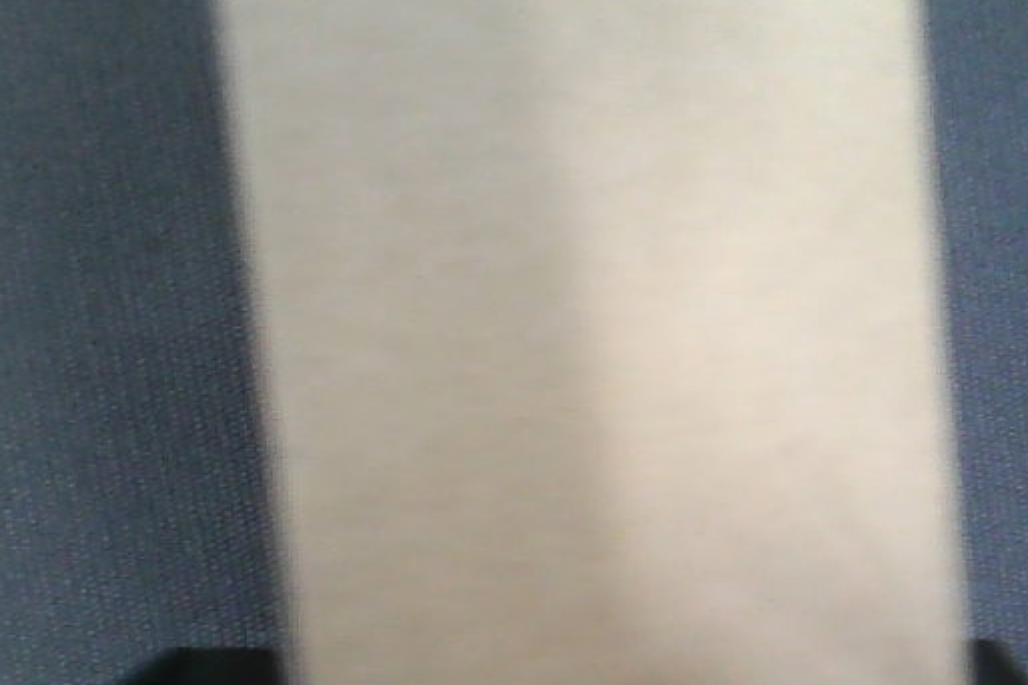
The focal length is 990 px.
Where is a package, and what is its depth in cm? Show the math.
Pixel: (594, 491)
Edges: (278, 493), (950, 445)
Size in the image = sqrt((950 - 278)^2 + (493 - 445)^2) = 674 px
Actual size ≈ 5.2 cm
Depth = focal length * actual size / size in the image = 990 * 5.2 / 674 = 7.6 cm
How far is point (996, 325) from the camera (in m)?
0.229
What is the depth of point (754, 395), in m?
0.076
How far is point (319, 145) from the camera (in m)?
0.075
